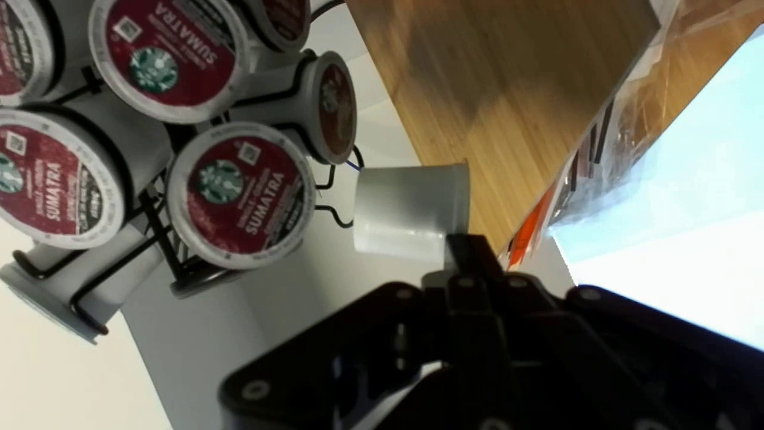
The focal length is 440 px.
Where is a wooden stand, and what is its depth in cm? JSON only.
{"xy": [478, 77], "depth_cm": 26.3}
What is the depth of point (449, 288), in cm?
12.4
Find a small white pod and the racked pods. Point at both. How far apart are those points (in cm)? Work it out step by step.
Small white pod: pixel (408, 209), depth ~ 17.7 cm
Racked pods: pixel (241, 193), depth ~ 15.1 cm
Offset in the image plane ~ 5.9 cm
Depth offset = 17.7 - 15.1 = 2.6 cm
Straight-line distance = sqrt(offset in the image plane**2 + depth offset**2) = sqrt(5.9**2 + 2.6**2) = 6.4 cm
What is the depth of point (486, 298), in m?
0.12
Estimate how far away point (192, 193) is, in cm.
14.9
